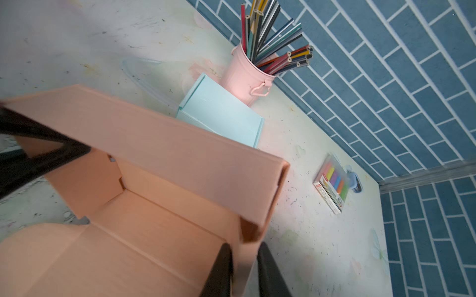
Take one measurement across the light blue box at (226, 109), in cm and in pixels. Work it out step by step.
Actual size ~ 16.3 cm
Opposite edges: (186, 94), (263, 123)
Size in the image = sqrt((263 - 186)**2 + (123 - 94)**2) = 82 px
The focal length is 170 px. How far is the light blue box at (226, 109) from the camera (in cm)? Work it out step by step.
Distance from the camera = focal length * actual size / size in the image = 170 * 16.3 / 82 = 33.8 cm
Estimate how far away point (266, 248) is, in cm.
8.7
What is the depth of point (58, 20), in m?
0.27
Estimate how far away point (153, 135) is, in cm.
8.9
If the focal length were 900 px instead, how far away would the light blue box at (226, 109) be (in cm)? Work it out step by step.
Distance from the camera = focal length * actual size / size in the image = 900 * 16.3 / 82 = 178.9 cm
